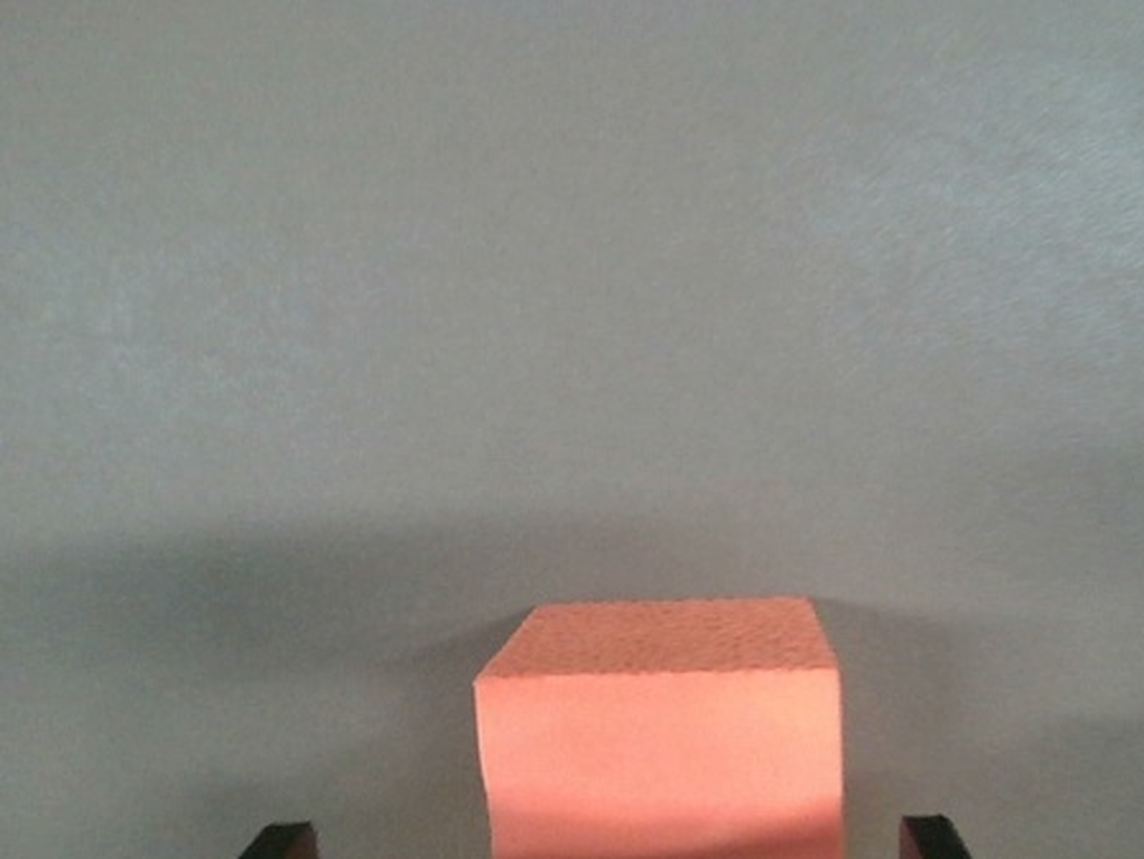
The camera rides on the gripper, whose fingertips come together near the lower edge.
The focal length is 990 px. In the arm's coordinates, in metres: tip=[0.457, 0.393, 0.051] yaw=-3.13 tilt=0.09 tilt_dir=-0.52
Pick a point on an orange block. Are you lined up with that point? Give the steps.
Orange block: at (658, 735)
Spot straight below the gripper: (613, 832)
Gap right in the image ≈ 0.007 m
Gap up in the image ≈ 0.017 m
Image right, in the arm's axes = (cos(yaw), sin(yaw)) = (cos(-3.13), sin(-3.13)) = (-1.000, -0.012)
Image up, in the arm's axes = (-sin(yaw), cos(yaw)) = (0.012, -1.000)
Move = gap right × image right + gap up × image up = 0.007 × (-1.000, -0.012) + 0.017 × (0.012, -1.000) = (-0.007, -0.017) m
Target = tip + move = (0.457, 0.393) + (-0.007, -0.017) = (0.450, 0.376) m
Distance to move = √((-0.007)² + (-0.017)²) = 0.018 m
Lined up (within 0.02 m)? 0.018 < 0.02, so yes
